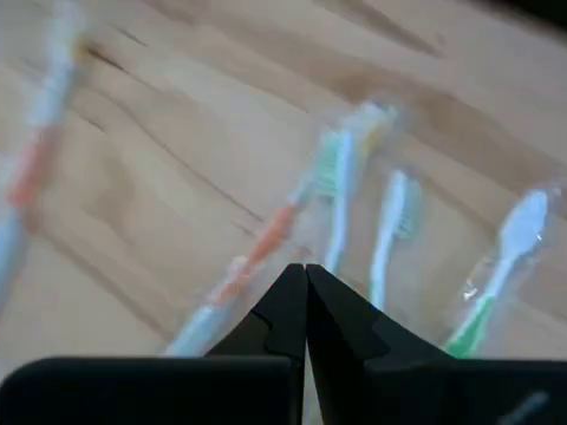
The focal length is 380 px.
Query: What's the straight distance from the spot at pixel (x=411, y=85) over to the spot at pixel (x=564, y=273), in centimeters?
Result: It's about 11.3 cm.
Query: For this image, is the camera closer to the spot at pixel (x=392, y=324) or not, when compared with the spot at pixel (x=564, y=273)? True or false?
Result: true
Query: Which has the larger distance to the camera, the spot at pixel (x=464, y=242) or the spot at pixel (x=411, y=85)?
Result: The spot at pixel (x=411, y=85), I'd say.
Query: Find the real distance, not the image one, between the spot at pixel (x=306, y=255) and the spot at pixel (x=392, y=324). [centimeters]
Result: 11.2 cm
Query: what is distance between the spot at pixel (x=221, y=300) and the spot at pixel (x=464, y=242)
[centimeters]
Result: Best guess: 11.4 cm.
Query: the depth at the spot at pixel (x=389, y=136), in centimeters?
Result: Approximately 19.6 cm.
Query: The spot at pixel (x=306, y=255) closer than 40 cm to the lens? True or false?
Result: true
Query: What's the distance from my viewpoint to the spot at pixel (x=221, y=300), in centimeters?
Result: About 17.8 cm from the camera.
